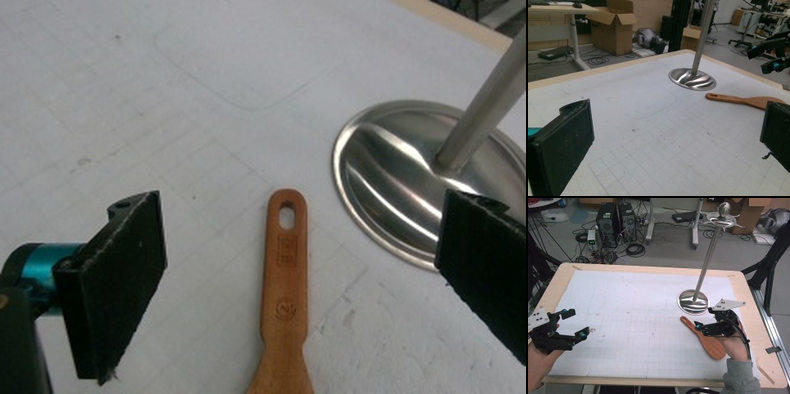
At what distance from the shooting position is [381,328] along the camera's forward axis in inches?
7.46

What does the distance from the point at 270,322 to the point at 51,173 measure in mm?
175

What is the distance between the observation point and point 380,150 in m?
0.250

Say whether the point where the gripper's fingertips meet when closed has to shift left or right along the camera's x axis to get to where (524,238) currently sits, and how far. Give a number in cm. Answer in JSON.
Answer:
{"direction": "right", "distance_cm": 4.2}

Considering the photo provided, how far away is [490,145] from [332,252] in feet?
0.475

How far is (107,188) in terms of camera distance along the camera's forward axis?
233 millimetres

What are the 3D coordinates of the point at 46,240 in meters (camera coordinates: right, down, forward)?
(-0.128, 0.026, 0.211)

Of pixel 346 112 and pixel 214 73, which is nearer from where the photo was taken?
pixel 346 112

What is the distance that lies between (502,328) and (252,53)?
0.966 ft

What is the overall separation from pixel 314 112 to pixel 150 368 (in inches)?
8.11

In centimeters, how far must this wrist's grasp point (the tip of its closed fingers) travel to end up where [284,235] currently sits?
9.6

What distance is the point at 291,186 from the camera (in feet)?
0.780

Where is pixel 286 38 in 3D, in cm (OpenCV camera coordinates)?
(2.2, -14.8, 33.1)

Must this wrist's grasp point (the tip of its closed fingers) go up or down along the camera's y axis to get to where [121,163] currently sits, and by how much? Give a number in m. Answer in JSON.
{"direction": "up", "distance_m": 0.029}

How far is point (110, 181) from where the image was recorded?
23.5 centimetres

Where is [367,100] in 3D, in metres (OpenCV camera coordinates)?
(0.084, -0.077, 0.287)

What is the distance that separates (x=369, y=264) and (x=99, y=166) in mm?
186

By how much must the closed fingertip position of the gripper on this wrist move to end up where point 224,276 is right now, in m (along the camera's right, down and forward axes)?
(-0.031, 0.039, 0.090)

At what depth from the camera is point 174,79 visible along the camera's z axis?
29.4cm

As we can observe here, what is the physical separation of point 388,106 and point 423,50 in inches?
3.66

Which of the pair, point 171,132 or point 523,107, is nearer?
point 171,132

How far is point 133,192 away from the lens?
0.757 ft

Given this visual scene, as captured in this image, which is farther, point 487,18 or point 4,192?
point 487,18

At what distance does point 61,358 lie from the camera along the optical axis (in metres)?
0.176

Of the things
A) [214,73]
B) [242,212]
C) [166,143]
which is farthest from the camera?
[214,73]

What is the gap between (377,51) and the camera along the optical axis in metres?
0.325

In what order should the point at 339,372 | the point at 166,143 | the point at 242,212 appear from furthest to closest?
the point at 166,143, the point at 242,212, the point at 339,372
